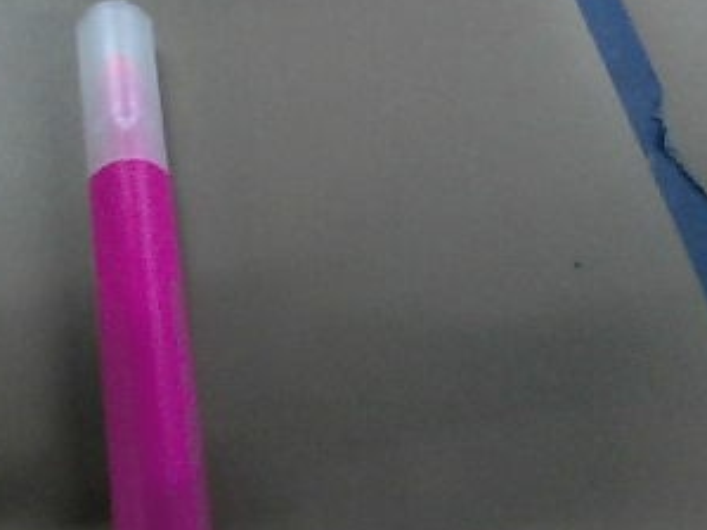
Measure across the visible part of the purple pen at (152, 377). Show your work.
Actual size ≈ 1.5 cm
Edge pixels: (103, 383), (192, 374)
Size in pixels = √((192 − 103)² + (383 − 374)²) = 89 px
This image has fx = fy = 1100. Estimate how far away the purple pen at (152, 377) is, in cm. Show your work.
Distance from the camera = focal length × actual size ÷ size in pixels = 1100 × 1.5 ÷ 89 = 18.5 cm
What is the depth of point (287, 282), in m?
0.206
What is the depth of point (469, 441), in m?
0.195
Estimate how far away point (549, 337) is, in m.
0.204
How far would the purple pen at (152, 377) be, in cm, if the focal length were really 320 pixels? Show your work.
Distance from the camera = focal length × actual size ÷ size in pixels = 320 × 1.5 ÷ 89 = 5.4 cm
